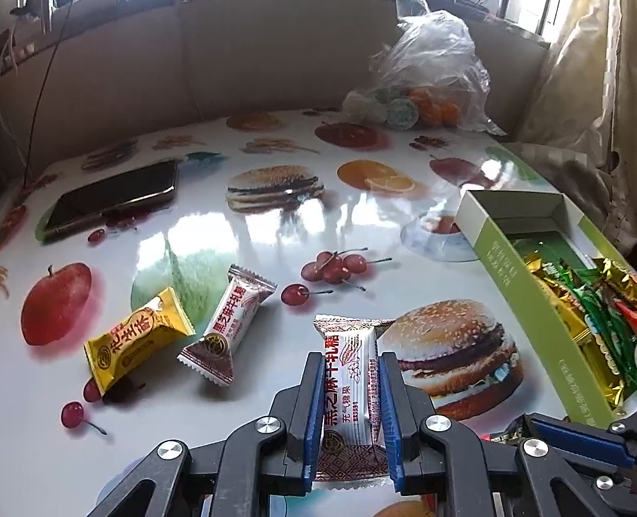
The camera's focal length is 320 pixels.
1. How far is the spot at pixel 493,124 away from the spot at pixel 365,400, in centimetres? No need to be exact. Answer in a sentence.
Measured in 3D, the distance from the spot at pixel 493,124 to the spot at pixel 365,400 is 45 cm.
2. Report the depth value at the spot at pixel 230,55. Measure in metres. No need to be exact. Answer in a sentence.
From the viewpoint of this photo, the spot at pixel 230,55 is 0.41 m away.
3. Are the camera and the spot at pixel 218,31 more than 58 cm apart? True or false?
False.
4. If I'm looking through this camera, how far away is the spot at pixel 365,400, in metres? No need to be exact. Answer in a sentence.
In this image, the depth of the spot at pixel 365,400 is roughly 0.10 m.
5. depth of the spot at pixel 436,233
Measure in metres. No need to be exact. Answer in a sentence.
Looking through the camera, the spot at pixel 436,233 is about 0.27 m away.
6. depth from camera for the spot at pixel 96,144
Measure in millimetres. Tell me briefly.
The depth of the spot at pixel 96,144 is 398 mm.
